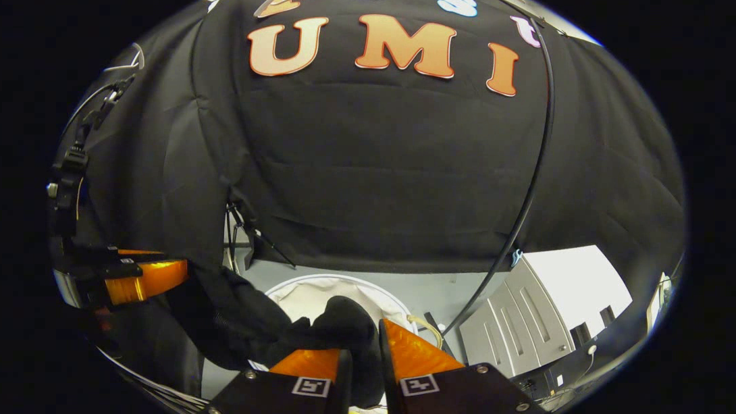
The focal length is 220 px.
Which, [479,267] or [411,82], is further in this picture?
[479,267]

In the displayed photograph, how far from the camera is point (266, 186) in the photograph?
89.3cm

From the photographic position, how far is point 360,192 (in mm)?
935

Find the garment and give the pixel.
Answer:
(342, 327)

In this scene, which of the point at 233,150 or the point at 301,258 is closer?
the point at 233,150

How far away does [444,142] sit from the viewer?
0.818 metres

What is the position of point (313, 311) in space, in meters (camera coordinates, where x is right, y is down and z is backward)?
(-0.153, 0.334, -0.531)

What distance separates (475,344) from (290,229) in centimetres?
102.8

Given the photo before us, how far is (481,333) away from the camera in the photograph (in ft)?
1.948

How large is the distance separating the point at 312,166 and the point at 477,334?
1.023 meters

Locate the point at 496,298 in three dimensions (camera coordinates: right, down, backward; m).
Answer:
(0.441, 0.341, -0.574)

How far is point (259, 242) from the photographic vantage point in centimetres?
101.5

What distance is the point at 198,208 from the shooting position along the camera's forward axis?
0.768m

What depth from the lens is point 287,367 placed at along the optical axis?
0.236 feet

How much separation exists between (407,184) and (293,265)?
75.7 cm

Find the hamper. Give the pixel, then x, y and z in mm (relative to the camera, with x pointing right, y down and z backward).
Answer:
(311, 293), at (-156, 270, -540)

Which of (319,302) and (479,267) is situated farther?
(479,267)

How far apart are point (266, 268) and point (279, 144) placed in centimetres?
75.0

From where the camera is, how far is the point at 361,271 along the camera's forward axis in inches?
44.29
